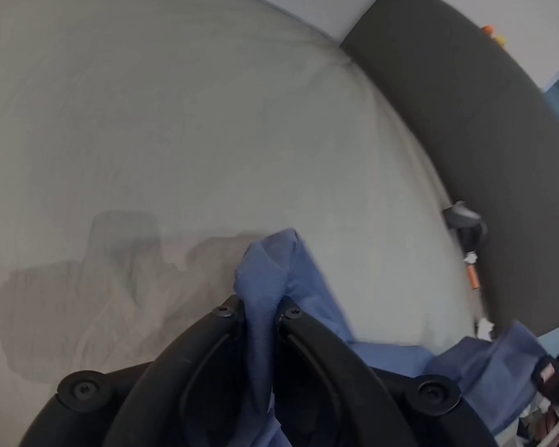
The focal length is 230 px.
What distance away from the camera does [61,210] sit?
11.5 centimetres

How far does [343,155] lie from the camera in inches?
13.83

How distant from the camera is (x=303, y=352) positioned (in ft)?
0.233

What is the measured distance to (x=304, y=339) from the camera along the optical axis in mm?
76

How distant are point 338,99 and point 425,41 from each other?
23.30 inches

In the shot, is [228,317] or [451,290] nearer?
[228,317]

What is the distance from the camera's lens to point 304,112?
0.345 m

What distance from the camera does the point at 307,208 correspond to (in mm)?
253

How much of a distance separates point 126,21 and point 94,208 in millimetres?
331

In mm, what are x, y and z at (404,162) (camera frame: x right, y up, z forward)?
(327, 150, 534)

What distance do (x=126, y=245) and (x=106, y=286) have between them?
32 mm

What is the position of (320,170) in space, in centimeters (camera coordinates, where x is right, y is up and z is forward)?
(5.5, 6.9, 29.8)

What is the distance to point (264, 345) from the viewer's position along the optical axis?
0.092 meters

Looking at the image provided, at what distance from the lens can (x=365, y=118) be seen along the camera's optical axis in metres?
0.505

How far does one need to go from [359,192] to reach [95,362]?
1.164 feet

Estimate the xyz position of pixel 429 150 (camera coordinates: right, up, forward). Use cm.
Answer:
(51.9, 23.3, 66.5)

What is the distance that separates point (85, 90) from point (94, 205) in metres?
0.134

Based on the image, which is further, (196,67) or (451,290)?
(451,290)

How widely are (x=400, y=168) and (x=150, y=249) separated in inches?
20.65

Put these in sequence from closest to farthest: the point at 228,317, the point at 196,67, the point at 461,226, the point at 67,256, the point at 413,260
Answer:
1. the point at 228,317
2. the point at 67,256
3. the point at 196,67
4. the point at 413,260
5. the point at 461,226

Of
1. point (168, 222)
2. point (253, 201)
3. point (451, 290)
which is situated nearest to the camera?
point (168, 222)

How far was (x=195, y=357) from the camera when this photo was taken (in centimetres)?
6.4

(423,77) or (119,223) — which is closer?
(119,223)
